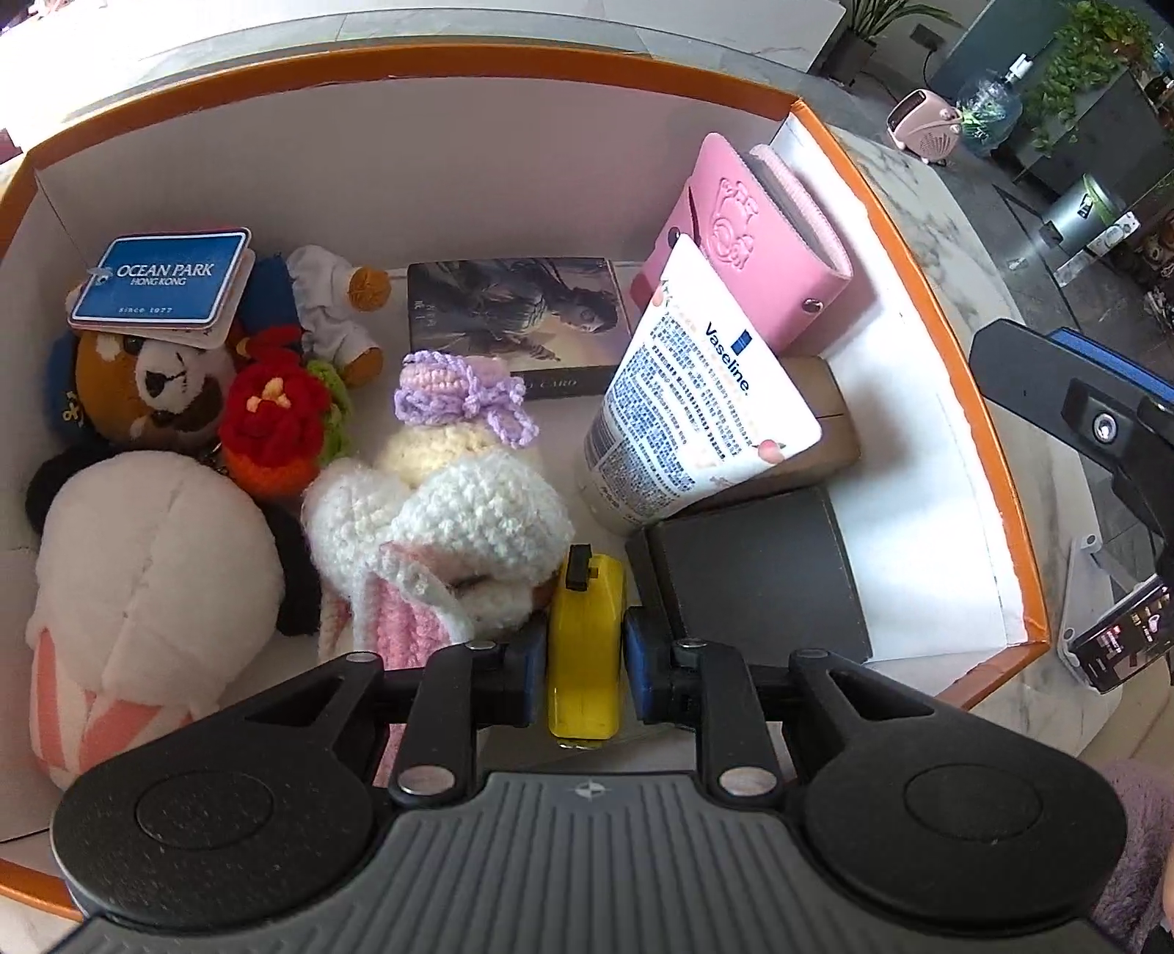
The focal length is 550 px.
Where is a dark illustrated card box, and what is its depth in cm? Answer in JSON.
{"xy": [515, 324], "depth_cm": 20.2}
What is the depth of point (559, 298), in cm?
21.2
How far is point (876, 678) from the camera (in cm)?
8.2
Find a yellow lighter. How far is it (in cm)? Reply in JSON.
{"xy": [585, 644], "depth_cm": 13.1}
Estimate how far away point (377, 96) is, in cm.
13.1
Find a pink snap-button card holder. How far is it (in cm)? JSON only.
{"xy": [742, 251], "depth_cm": 17.2}
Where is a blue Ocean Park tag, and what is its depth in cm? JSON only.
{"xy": [169, 282], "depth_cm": 12.2}
